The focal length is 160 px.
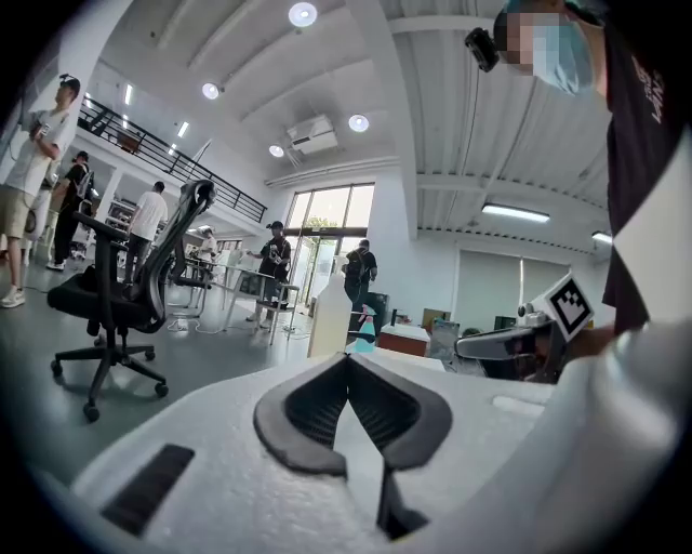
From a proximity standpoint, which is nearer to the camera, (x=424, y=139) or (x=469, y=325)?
(x=424, y=139)

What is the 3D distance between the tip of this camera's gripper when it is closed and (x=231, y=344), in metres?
1.785

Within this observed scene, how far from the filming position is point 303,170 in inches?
221.95

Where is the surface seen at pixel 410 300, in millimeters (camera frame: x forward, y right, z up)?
(3858, 1574, -654)

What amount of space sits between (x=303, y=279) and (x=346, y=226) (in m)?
2.280

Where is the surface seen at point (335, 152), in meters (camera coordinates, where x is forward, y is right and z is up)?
(5.145, -0.390, 4.430)

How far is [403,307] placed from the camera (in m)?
3.870

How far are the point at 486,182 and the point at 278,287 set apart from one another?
10.848 ft

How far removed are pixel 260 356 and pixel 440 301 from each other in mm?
3826

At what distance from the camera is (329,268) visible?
5.072 m

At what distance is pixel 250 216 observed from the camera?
5.894 meters

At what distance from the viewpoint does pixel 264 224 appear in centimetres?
636.6

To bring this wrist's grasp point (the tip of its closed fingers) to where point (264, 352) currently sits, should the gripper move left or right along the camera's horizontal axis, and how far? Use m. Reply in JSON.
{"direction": "left", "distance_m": 0.801}

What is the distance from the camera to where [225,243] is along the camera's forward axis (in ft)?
21.724

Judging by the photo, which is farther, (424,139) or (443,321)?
(443,321)

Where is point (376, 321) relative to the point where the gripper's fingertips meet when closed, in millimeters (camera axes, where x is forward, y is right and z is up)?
(3322, 648, -990)

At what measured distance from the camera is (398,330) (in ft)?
4.635

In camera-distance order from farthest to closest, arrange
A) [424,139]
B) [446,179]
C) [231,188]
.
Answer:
[231,188] > [446,179] > [424,139]

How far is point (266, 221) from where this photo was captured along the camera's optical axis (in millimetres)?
6356

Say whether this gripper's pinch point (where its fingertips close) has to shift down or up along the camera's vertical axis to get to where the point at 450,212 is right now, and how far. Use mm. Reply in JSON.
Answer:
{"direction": "up", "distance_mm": 1321}

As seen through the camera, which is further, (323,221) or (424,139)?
(323,221)

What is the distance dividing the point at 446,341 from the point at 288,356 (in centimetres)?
304.1

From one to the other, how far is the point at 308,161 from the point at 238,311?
5950 millimetres

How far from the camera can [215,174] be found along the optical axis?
4225 mm

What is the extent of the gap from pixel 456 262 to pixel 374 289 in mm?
2196

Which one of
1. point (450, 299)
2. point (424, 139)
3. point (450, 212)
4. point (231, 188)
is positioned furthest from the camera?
point (231, 188)

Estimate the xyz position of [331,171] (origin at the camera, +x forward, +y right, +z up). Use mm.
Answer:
(5227, -532, 3619)
